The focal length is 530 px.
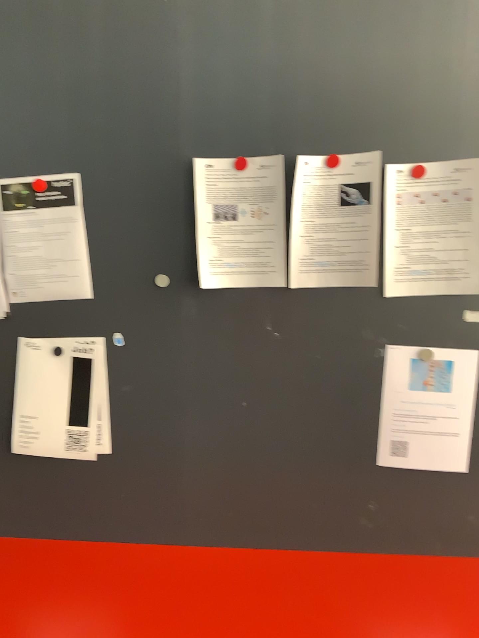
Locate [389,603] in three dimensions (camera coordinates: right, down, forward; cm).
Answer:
(32, 62, 113)

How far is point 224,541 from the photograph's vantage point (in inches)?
53.1

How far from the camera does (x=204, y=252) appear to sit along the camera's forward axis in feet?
4.12

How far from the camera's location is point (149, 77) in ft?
3.99

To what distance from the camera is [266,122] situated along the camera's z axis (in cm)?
121

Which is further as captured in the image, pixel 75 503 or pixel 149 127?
pixel 75 503

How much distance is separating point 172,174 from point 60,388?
595 millimetres

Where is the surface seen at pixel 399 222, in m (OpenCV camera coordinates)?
(0.37, -0.21, 1.22)

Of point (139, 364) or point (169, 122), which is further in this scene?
point (139, 364)

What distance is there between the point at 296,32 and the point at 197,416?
918mm

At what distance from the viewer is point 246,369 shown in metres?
1.29

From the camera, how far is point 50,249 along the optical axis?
1.28 m

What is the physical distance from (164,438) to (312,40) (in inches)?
39.2

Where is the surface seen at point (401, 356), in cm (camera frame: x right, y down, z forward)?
(39, 11, 126)

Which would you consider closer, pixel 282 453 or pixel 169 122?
pixel 169 122

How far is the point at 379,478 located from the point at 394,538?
159 millimetres

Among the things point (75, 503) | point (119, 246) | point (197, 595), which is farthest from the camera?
point (75, 503)

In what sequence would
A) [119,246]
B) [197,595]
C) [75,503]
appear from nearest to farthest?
[197,595] < [119,246] < [75,503]

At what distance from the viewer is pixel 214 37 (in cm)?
120

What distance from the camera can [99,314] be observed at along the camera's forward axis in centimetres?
130

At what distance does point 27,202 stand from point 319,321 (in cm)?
75

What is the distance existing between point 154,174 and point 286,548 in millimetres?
972

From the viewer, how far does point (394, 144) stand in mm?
1209
